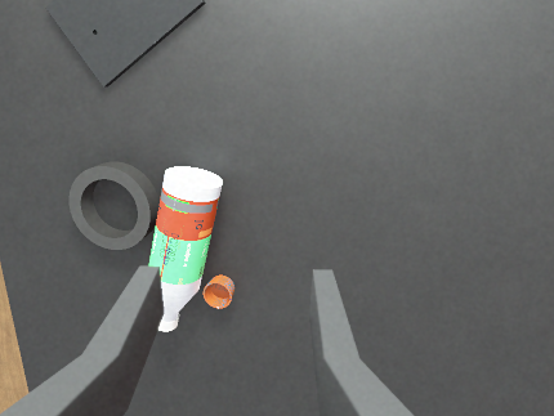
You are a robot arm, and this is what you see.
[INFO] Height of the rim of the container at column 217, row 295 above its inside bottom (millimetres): 17 mm
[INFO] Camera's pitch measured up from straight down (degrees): 23 deg
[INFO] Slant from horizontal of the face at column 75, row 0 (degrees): 0 deg
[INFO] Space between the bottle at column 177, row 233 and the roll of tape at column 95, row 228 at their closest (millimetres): 15 mm
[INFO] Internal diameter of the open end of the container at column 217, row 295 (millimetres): 33 mm
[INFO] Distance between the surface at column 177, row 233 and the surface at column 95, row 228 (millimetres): 140 mm
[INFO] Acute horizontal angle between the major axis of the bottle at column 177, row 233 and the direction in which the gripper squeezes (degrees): 77 deg
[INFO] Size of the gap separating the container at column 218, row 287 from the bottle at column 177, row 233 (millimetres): 6 mm
